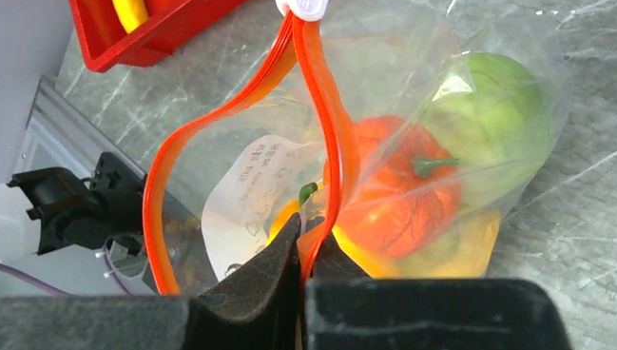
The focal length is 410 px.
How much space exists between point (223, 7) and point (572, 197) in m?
0.40

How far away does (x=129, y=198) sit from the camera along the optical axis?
52.4 cm

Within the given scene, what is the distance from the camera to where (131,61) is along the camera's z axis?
50.9 centimetres

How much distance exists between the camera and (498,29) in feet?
1.11

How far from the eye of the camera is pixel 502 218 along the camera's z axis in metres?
0.34

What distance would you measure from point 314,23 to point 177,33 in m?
0.41

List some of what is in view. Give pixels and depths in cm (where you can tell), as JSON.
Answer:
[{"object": "red-orange zipper", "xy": [333, 117]}, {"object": "green round fruit", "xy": [489, 126], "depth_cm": 25.7}, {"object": "orange pepper", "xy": [398, 195]}]

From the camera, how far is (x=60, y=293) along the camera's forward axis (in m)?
0.65

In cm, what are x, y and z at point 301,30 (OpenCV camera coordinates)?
(-0.2, -4.2, 12.0)

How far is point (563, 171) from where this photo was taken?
32.2cm

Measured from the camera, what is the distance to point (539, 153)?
0.31 metres

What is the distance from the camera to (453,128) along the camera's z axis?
9.92 inches

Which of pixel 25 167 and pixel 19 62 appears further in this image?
pixel 25 167

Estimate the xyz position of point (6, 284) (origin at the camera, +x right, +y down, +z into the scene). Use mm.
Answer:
(-537, 195, 748)

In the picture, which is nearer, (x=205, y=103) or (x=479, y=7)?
(x=479, y=7)

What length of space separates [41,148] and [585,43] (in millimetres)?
740

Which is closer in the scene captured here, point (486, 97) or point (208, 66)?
point (486, 97)

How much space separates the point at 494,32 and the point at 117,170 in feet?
1.60
